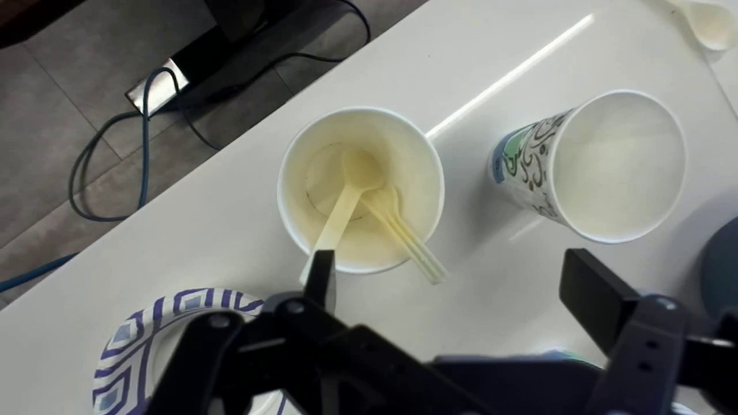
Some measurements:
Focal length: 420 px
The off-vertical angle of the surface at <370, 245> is 5°.
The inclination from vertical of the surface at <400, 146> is 7°.
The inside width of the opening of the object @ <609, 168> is 8.0 cm.
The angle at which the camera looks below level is 79°.
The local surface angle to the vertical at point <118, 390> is 35°.
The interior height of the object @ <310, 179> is 11.0 cm.
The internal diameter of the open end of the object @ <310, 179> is 8.0 cm.
